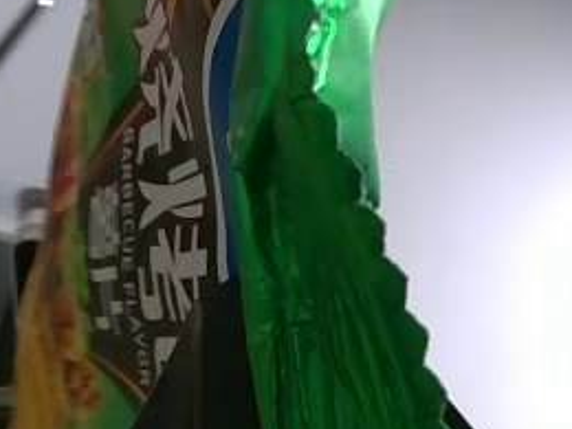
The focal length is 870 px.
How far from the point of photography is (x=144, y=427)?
2.77 inches

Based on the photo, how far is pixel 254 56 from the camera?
0.07 m

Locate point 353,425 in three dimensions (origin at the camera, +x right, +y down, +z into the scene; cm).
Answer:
(0.5, 1.5, 6.4)

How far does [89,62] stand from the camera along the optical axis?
0.529 feet

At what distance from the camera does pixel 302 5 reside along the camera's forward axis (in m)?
0.07

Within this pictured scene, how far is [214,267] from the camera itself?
11.1 centimetres

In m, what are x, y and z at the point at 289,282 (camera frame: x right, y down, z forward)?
(0.000, 0.005, 0.067)

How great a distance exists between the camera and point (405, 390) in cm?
6.3

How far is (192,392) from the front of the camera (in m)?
0.07

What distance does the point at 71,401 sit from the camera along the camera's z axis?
0.16 m

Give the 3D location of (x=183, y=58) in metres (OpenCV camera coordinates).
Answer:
(-0.014, -0.022, 0.120)

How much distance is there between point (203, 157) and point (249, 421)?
5.2 cm

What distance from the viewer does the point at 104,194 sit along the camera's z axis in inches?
5.76
